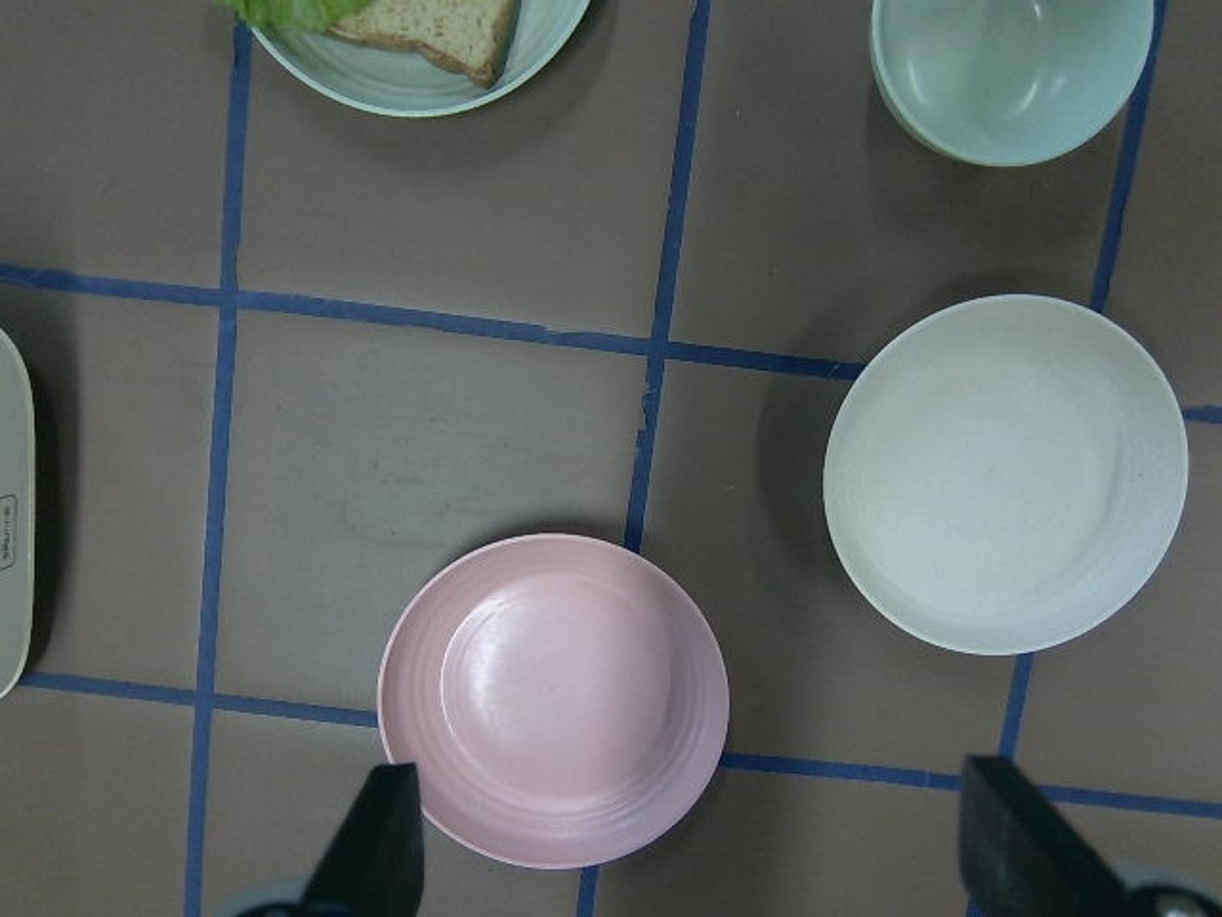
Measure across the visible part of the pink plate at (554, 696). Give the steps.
Actual size ≈ 20.3 cm
Opposite edges: (464, 557), (647, 846)
Size in the image = √((647 - 464)² + (846 - 557)²) = 342 px
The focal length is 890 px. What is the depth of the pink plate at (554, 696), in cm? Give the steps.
Depth = focal length · actual size / size in the image = 890 · 20.3 / 342 = 52.8 cm
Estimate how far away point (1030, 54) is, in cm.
46.8
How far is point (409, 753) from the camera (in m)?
0.518
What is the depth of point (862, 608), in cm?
52.7
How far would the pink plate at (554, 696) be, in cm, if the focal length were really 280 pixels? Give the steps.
Depth = focal length · actual size / size in the image = 280 · 20.3 / 342 = 16.6 cm
